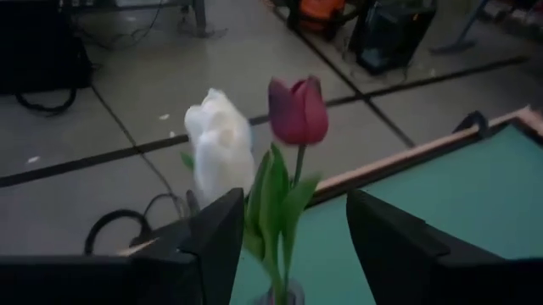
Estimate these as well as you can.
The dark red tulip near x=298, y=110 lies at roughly 16.7 cm from the camera.
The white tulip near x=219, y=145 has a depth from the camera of 13.1 cm.
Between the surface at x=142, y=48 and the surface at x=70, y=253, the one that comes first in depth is the surface at x=70, y=253.
